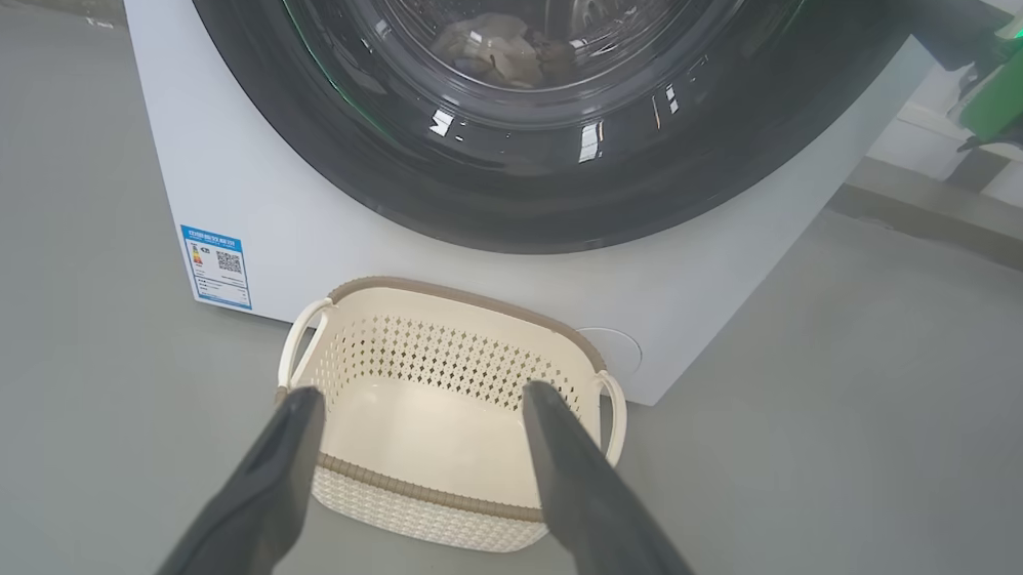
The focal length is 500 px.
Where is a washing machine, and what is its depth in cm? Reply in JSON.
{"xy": [558, 132], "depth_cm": 37.2}
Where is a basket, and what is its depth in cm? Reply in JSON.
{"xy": [421, 360], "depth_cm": 55.7}
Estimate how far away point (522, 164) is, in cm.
37.5
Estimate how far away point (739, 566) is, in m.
0.489
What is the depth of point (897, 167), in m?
1.194
